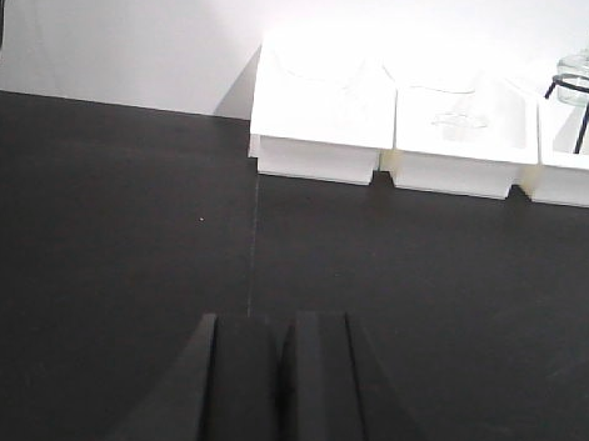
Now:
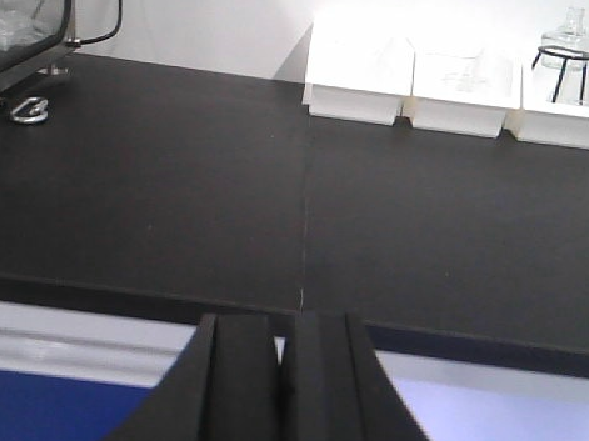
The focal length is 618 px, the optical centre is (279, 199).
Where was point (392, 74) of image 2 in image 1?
[367, 119]
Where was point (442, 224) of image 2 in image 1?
[462, 394]
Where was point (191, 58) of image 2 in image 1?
[106, 89]
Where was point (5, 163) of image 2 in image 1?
out of view
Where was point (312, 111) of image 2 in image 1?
[261, 168]
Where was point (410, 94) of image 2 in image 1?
[392, 147]
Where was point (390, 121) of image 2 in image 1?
[366, 180]
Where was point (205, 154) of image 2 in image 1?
[93, 264]
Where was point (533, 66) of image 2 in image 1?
[545, 101]
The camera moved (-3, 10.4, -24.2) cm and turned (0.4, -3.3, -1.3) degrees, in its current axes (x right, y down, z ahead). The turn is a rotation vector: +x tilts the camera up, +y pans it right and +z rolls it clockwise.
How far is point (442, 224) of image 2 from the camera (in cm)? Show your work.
Match in image 1: (462, 394)
Lens distortion: small
With the camera's turn undone = (462, 394) rotated by (-0.4, 3.3, 1.3) degrees = (497, 407)
Disparity in y = 407 - 224 = 183 px
Pixels from centre = 407 - 199 = 208 px
Depth = (focal length * move down - pixels from centre * move ahead) / disparity = (618 * 10.4 - 208 * (-24.2)) / 183 = (6427.2 - (-5033.6)) / 183 = 11460.8 / 183 = 62.6 cm
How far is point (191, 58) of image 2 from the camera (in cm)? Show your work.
Match in image 1: (106, 89)
Lens distortion: small
With the camera's turn undone = (106, 89) rotated by (-0.4, 3.3, 1.3) degrees = (146, 92)
Disparity in x = 146 - 191 = -45 px
Pixels from centre = 146 - 279 = -133 px
Depth = (focal length * move right - pixels from centre * move ahead) / disparity = (618 * (-3) - (-133) * (-24.2)) / (-45) = (-1854 - 3218.6) / (-45) = -5072.6 / (-45) = 112.7 cm
